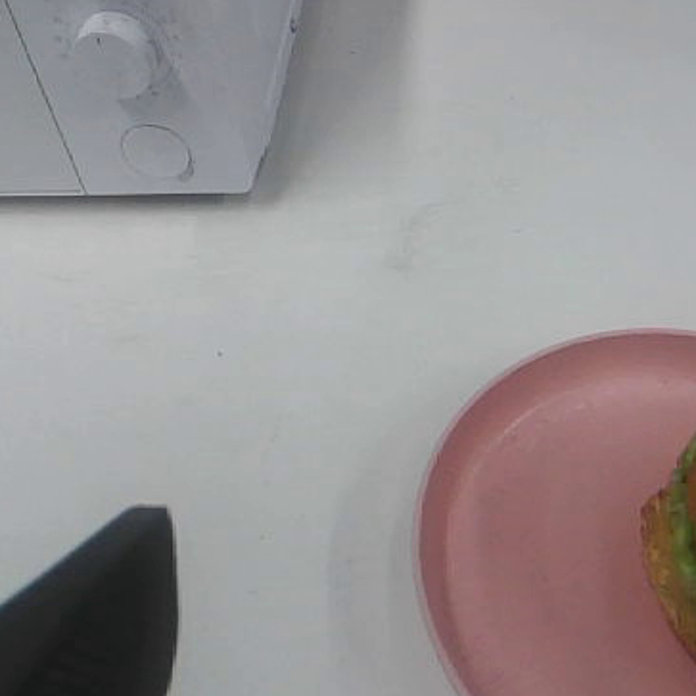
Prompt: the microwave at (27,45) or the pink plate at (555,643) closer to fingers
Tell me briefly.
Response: Nearer: the pink plate

